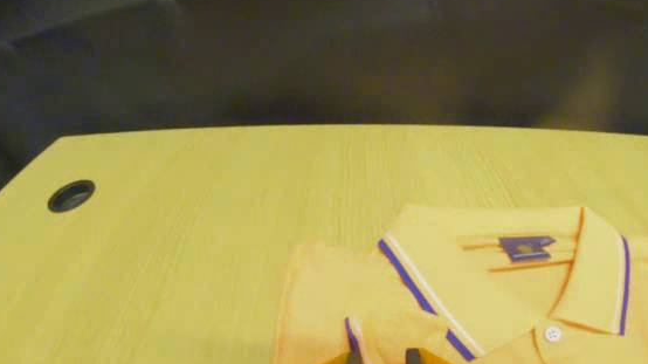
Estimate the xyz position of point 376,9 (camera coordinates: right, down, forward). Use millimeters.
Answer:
(53, -226, 388)

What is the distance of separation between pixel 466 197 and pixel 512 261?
0.08m

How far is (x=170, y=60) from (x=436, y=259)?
43.2 cm

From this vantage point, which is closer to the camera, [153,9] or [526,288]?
[526,288]

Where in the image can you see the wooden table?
(124,296)

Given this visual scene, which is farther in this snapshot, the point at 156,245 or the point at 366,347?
the point at 156,245

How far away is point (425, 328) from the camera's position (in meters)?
0.18

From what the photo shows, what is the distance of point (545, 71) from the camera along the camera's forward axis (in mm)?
393

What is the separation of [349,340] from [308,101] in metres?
0.36

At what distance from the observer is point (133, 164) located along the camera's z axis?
14.40 inches

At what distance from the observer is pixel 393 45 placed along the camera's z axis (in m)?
0.41

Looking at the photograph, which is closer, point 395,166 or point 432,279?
point 432,279

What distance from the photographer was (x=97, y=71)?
464mm

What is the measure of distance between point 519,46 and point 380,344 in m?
0.41

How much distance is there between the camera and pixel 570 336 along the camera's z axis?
0.16 metres

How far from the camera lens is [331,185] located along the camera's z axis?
311 mm

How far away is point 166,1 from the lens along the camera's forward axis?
402mm

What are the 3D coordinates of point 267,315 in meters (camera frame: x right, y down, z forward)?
(-0.035, 0.086, 0.202)
